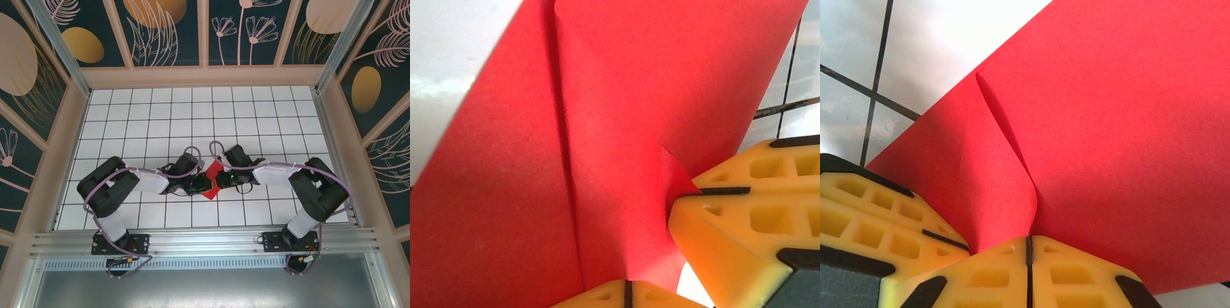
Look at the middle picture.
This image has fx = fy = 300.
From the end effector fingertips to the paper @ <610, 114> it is 0.056 meters.
